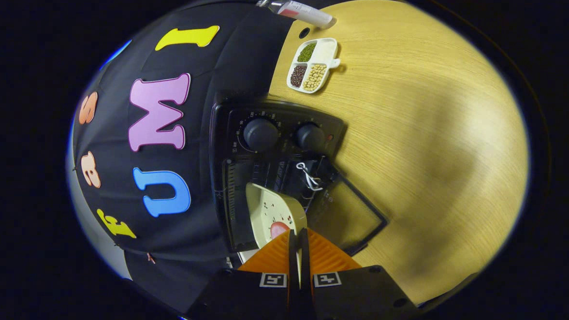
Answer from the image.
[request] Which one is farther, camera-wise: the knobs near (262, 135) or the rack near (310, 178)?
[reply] the rack
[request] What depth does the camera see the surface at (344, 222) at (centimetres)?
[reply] approx. 24.4 cm
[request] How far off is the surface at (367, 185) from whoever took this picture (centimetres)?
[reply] approx. 21.3 cm
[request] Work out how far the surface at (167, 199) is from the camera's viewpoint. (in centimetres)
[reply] approx. 65.2 cm
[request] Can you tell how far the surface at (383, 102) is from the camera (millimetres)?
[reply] approx. 180 mm
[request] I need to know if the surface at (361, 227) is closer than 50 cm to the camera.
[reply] yes
